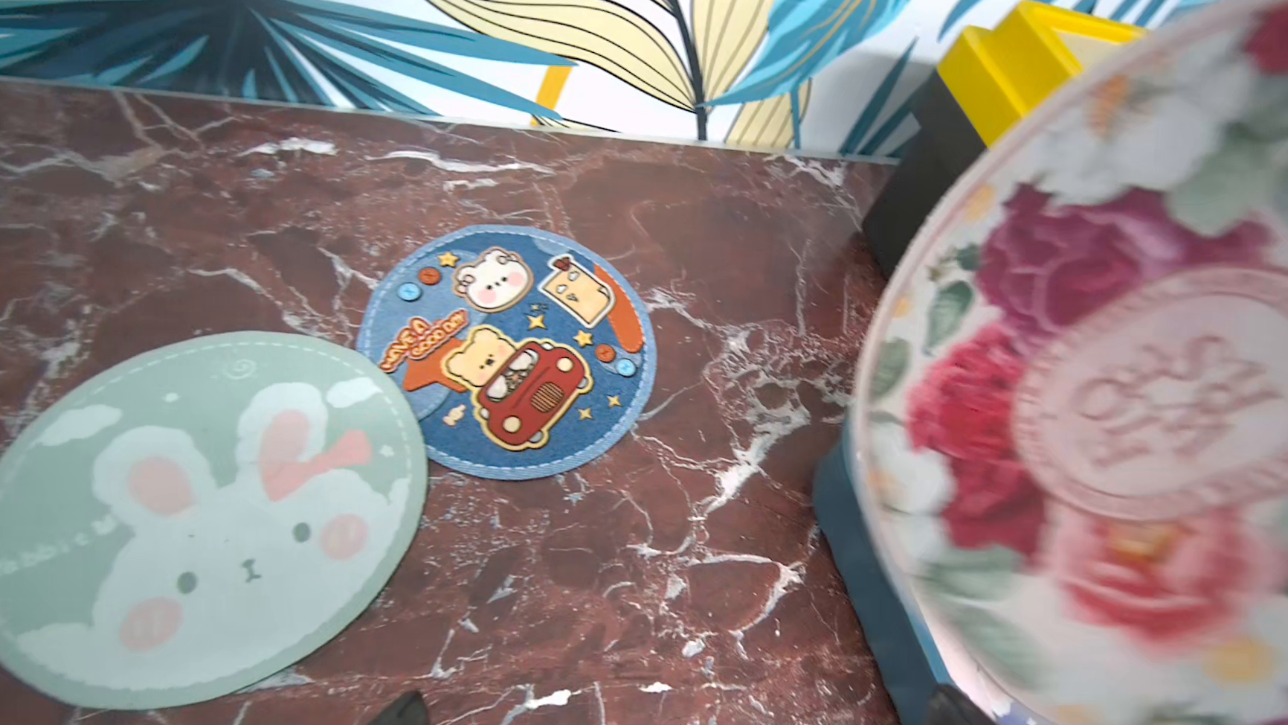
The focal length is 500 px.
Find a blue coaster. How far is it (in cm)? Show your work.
Position in the image: (506, 327)
Edges: (441, 238), (589, 460)
Apparent span = sqrt((589 - 441)^2 + (460 - 238)^2) = 267 px
True span ≈ 18.1 cm
Depth = focal length * true span / apparent span = 500 * 18.1 / 267 = 33.9 cm
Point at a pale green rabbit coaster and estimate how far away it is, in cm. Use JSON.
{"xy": [194, 520], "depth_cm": 23.9}
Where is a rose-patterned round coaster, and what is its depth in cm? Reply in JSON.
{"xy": [1121, 446], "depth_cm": 14.6}
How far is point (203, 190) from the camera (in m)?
0.316
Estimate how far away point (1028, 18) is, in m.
0.317
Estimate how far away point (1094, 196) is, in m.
0.148
